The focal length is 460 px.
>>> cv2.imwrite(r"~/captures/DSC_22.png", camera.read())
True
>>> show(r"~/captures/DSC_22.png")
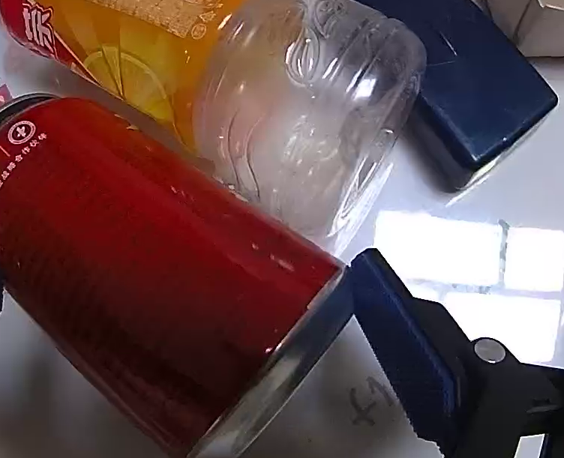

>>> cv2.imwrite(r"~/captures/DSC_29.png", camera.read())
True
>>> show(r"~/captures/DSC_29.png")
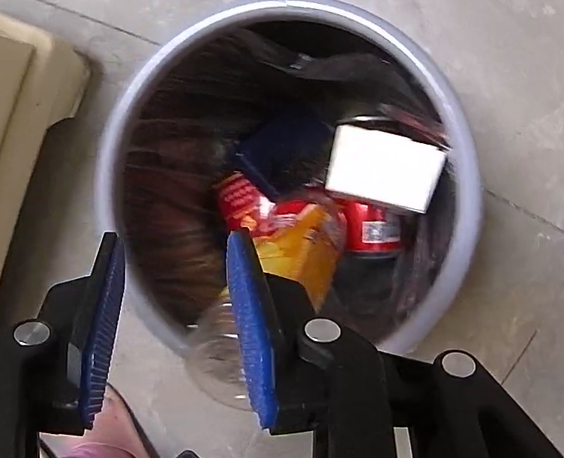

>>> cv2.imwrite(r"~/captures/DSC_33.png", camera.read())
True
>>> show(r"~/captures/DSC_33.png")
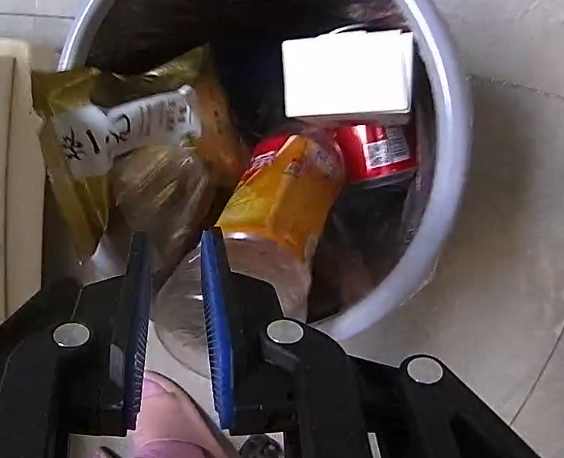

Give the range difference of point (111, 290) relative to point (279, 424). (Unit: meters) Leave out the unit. 0.024
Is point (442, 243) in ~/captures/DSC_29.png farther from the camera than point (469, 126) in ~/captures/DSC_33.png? Yep.
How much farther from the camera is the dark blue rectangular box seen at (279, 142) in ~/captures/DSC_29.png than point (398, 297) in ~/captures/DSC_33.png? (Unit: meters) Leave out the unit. 0.193
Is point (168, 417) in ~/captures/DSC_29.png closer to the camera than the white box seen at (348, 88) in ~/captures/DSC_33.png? Nope.
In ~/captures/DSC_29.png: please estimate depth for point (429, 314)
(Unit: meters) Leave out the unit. 0.253
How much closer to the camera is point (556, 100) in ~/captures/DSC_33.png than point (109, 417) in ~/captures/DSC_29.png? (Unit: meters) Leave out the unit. 0.222
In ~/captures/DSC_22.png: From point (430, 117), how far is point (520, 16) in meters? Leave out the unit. 0.056
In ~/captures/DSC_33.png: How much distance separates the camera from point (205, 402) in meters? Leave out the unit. 0.611
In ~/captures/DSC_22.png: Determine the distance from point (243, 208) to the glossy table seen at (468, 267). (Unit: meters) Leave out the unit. 0.088
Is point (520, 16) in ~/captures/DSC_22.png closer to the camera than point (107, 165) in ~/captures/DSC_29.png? Yep.
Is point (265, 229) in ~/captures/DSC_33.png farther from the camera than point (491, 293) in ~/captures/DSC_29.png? Nope.
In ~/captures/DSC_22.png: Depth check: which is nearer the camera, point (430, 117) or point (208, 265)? point (208, 265)
